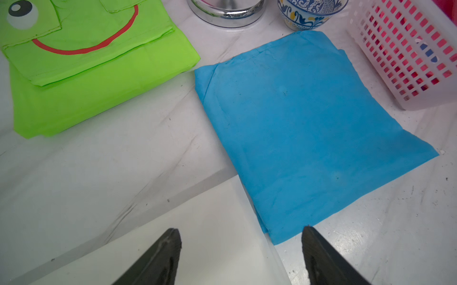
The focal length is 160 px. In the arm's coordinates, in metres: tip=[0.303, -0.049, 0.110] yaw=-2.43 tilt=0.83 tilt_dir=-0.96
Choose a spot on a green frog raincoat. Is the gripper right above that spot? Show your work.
Green frog raincoat: pixel (86, 73)
Going straight down, the gripper lands at: (225, 219)
Offset right in the image ≈ -0.176 m
Offset up in the image ≈ 0.160 m
Image right, in the arm's axes = (cos(yaw), sin(yaw)) = (cos(-2.43), sin(-2.43)) = (-0.757, -0.653)
Image up, in the arm's axes = (-sin(yaw), cos(yaw)) = (0.653, -0.757)
Move = offset right × image right + offset up × image up = -0.176 × (-0.757, -0.653) + 0.160 × (0.653, -0.757) = (0.238, -0.006) m
Goal = tip + move = (0.303, -0.049) + (0.238, -0.006) = (0.541, -0.055) m
Length of the move = √(0.238² + (-0.006)²) = 0.238 m
Lined up (within 0.02 m)? 0.238 ≥ 0.02, so no
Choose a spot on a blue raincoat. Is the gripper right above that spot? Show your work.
Blue raincoat: pixel (309, 123)
Going straight down, the gripper lands at: (225, 219)
Offset right in the image ≈ 0.108 m
Offset up in the image ≈ 0.108 m
Image right, in the arm's axes = (cos(yaw), sin(yaw)) = (cos(-2.43), sin(-2.43)) = (-0.757, -0.653)
Image up, in the arm's axes = (-sin(yaw), cos(yaw)) = (0.653, -0.757)
Move = offset right × image right + offset up × image up = 0.108 × (-0.757, -0.653) + 0.108 × (0.653, -0.757) = (-0.011, -0.152) m
Goal = tip + move = (0.303, -0.049) + (-0.011, -0.152) = (0.292, -0.201) m
Length of the move = √((-0.011)² + (-0.152)²) = 0.152 m
Lined up (within 0.02 m)? 0.152 ≥ 0.02, so no
